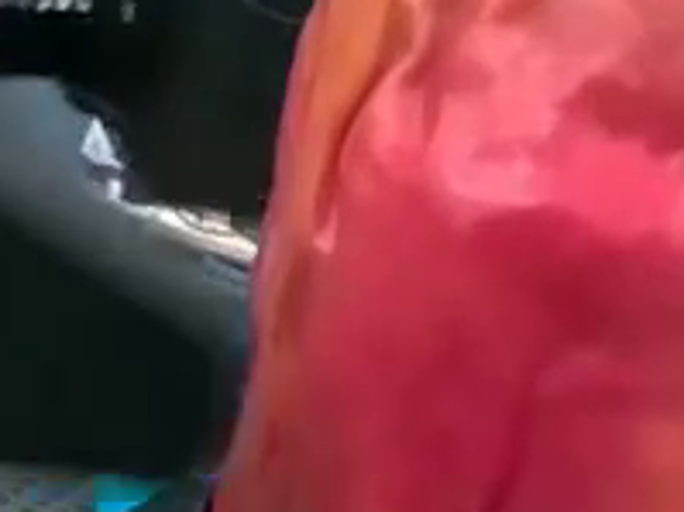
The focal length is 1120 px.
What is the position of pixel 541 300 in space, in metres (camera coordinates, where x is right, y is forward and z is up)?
(0.012, 0.065, -0.003)

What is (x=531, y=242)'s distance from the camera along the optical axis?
65mm

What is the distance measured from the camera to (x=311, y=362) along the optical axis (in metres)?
0.071

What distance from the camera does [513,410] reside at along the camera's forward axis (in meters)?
0.066

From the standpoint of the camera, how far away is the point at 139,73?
0.510 ft

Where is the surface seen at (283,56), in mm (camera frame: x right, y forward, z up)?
(-7, 139, 24)

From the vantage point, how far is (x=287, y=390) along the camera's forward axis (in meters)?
0.072

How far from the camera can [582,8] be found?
0.216 feet

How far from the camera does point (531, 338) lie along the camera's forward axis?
0.065 meters

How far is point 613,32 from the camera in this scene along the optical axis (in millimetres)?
65

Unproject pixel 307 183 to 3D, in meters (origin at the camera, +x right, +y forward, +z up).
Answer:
(-0.002, 0.073, 0.005)

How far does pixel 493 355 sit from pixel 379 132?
1.5cm

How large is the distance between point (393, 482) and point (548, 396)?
0.037ft

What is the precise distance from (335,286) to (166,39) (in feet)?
0.295

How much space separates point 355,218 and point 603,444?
0.81 inches

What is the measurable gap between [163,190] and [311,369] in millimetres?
85

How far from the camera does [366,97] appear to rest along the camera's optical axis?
71 millimetres
